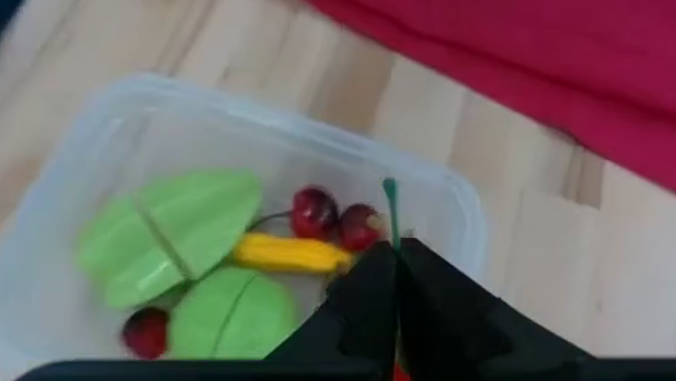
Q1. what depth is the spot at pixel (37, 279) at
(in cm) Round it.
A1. 23 centimeters

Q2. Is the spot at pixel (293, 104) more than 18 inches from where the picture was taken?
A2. no

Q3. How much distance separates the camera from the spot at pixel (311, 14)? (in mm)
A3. 284 millimeters

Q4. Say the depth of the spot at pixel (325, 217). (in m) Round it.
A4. 0.23 meters

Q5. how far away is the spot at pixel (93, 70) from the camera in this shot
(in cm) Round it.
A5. 26 centimeters

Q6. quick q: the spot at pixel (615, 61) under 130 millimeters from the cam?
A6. no

